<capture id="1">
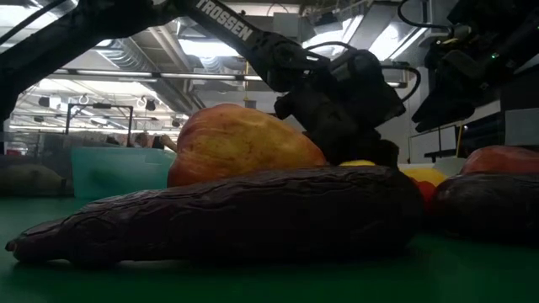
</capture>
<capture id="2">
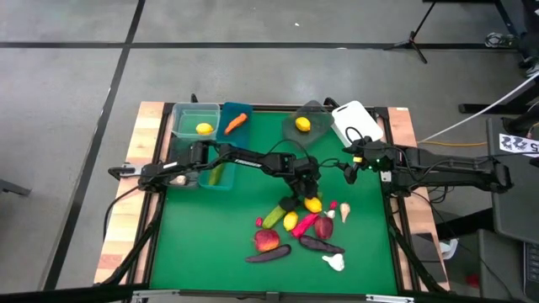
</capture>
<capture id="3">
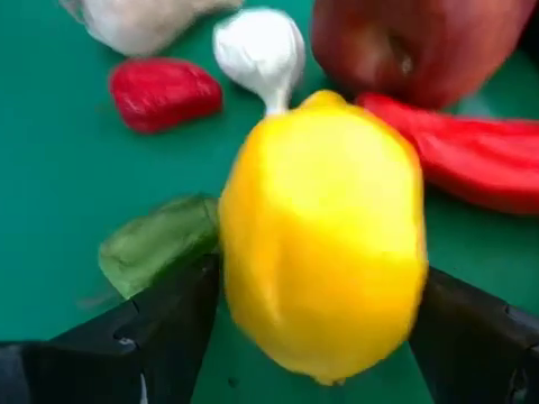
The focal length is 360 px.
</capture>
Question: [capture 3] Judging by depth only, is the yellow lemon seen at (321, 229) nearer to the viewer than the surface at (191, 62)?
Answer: yes

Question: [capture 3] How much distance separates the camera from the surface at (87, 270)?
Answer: Roughly 5.1 inches.

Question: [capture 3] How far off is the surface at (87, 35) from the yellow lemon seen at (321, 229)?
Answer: Approximately 6.4 inches.

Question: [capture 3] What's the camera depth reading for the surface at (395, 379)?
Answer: The depth is 4.4 inches.

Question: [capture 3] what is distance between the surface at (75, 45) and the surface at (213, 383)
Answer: 6.4 inches or so.

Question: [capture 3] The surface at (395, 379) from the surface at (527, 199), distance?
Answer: Close to 2.7 inches.

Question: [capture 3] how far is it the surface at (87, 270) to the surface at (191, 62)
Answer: approx 3.7 inches

